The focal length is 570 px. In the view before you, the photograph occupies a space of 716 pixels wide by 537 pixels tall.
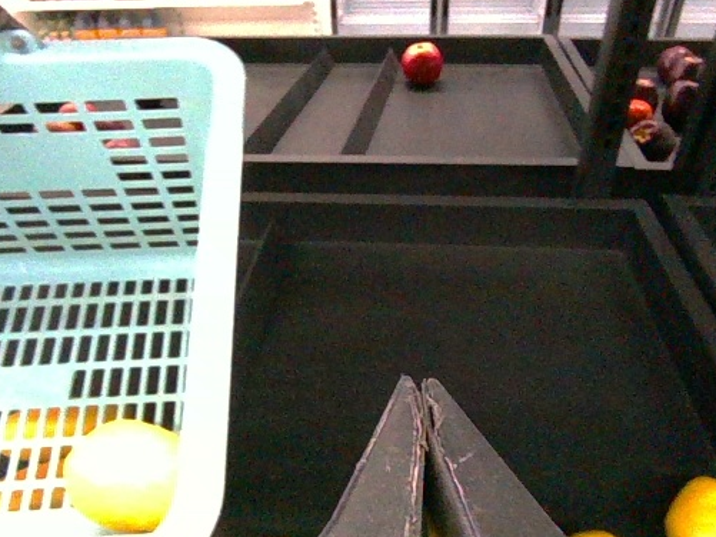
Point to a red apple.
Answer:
[422,63]

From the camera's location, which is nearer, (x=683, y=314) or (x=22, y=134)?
(x=22, y=134)

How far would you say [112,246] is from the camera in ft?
1.465

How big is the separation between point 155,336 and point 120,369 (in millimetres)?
36

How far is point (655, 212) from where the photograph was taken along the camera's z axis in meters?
0.808

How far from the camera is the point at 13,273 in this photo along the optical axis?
1.471 ft

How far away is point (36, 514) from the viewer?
1.188 feet

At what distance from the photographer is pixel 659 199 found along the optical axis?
2.623 feet

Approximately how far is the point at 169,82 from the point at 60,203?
0.135 metres

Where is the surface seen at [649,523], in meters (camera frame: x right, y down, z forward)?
(0.261, 0.228, 0.496)

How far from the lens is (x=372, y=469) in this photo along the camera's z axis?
74 mm

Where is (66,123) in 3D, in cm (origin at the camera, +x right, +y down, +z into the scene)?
(-18.3, -9.1, 36.1)

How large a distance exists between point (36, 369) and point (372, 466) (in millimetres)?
420

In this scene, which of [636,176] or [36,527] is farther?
[636,176]

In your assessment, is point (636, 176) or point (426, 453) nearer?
point (426, 453)

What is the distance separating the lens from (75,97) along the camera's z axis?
0.339 metres

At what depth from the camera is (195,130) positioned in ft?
1.162

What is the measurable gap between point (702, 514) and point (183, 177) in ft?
1.616
